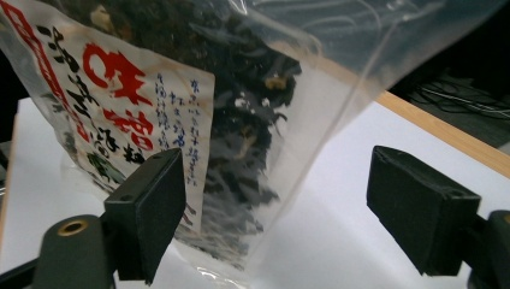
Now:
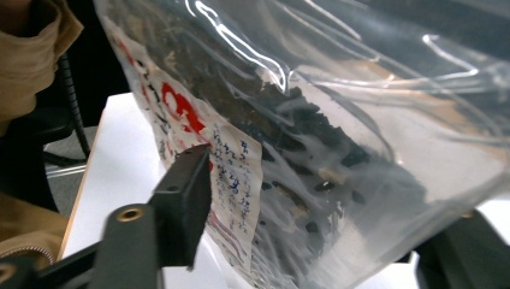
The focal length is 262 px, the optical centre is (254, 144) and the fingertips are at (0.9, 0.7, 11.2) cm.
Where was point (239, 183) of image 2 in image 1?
[184, 134]
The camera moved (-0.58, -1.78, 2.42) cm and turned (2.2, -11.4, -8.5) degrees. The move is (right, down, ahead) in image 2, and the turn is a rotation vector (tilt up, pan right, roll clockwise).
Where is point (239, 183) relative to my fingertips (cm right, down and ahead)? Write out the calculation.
Same point in image 1: (184, 134)
Lens distortion: small
With the camera's turn undone = (184, 134) rotated by (-2.2, 11.4, 8.5) degrees = (239, 138)
Shift in y = 138 - 183 = -45 px
Pixels from centre = 138 - 144 = -6 px
Depth = (focal length * move down - pixels from centre * move ahead) / shift = (262 * (-1.78) - (-6) * 2.42) / (-45) = (-466.36 - (-14.52)) / (-45) = -451.84 / (-45) = 10.0 cm
Right of the camera = (x - centre x) * depth / focal length = (239 - 254) * 10.0 / 262 = -0.6 cm
Down from the camera = (y - centre y) * depth / focal length = (183 - 144) * 10.0 / 262 = 1.5 cm
Offset = (right, down, depth) - fingertips = (-0.6, 1.5, 10.0) - (0.9, 0.7, 11.2) = (-1.5, 0.8, -1.2) cm
If I closed now, would that point be between the fingertips? yes
